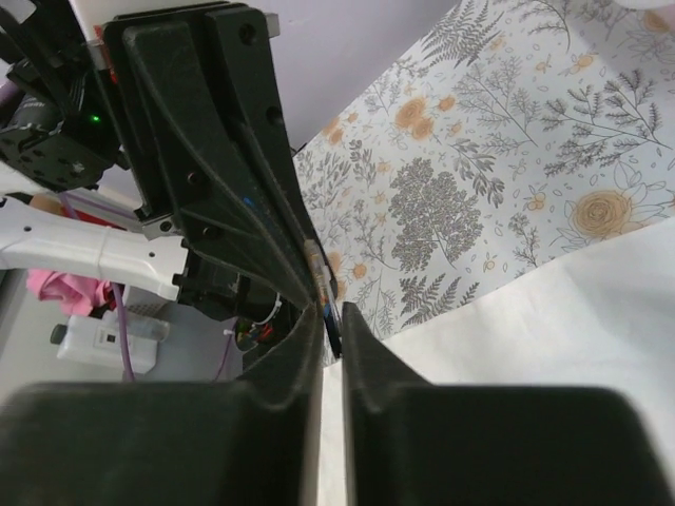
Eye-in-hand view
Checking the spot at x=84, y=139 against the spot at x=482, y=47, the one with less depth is the spot at x=84, y=139.
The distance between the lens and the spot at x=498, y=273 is 360 millimeters.
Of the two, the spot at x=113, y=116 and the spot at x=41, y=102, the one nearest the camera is the spot at x=113, y=116.
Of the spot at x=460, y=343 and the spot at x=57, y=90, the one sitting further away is the spot at x=460, y=343.
